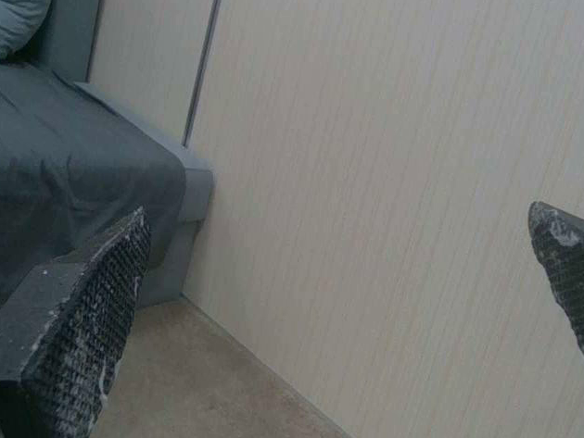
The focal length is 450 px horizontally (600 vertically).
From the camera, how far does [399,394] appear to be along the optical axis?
32.34 inches

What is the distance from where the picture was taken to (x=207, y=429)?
0.768m

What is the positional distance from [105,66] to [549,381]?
1.179 metres

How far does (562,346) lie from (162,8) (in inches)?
39.52

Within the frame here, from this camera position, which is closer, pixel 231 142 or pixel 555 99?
pixel 555 99

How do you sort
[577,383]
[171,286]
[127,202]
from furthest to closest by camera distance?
[171,286]
[127,202]
[577,383]

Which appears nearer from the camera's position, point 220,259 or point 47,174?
point 47,174

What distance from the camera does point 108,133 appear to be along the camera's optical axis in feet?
2.990

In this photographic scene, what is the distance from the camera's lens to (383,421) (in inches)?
33.28

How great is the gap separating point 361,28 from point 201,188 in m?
0.439

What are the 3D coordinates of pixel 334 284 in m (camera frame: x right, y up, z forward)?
(0.082, -0.098, 0.888)

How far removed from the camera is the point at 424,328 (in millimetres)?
785

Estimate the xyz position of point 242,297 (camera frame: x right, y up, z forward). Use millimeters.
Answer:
(-113, -135, 1027)

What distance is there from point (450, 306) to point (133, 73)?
35.30 inches

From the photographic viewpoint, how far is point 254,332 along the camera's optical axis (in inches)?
39.86

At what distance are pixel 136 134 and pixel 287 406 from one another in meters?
0.545

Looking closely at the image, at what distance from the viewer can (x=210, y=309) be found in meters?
1.076

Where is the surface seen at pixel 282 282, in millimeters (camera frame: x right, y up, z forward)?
(-21, -103, 962)

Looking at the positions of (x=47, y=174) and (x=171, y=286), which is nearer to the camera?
(x=47, y=174)

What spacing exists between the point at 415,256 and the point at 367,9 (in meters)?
0.350

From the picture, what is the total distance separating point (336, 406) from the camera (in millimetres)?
905

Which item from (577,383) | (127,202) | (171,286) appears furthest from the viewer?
(171,286)

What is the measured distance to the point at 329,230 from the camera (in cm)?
88.5
